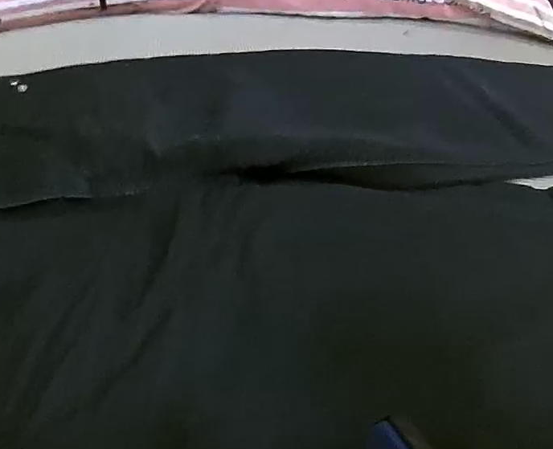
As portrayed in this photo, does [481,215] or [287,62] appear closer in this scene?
[481,215]

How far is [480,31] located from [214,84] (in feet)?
1.290

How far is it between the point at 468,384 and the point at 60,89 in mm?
370

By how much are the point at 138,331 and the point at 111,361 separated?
0.067ft

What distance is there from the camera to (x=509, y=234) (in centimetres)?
30.3

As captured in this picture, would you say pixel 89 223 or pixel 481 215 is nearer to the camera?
pixel 89 223

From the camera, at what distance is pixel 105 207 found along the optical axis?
0.906ft

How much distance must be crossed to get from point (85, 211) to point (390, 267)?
0.581ft

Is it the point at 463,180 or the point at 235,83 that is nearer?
the point at 463,180

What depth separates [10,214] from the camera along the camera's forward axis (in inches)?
10.46

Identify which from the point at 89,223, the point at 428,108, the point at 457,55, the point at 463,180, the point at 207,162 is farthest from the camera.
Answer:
the point at 457,55

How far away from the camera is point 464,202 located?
1.047 ft

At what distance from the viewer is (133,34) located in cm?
47.6

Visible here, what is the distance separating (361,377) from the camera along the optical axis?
0.220m

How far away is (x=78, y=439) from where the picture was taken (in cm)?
17.8

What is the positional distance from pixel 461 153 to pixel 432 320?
164mm

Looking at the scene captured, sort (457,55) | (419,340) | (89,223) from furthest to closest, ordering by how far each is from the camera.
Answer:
1. (457,55)
2. (89,223)
3. (419,340)

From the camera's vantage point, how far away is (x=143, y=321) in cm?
22.6

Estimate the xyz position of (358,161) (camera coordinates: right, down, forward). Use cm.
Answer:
(5.4, -4.1, 32.0)

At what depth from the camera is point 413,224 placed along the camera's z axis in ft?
0.978

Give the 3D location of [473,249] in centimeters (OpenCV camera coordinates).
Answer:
(12.3, 1.3, 28.9)

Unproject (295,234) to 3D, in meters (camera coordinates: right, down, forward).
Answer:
(0.011, 0.005, 0.279)

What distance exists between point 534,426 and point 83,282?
24.3 cm
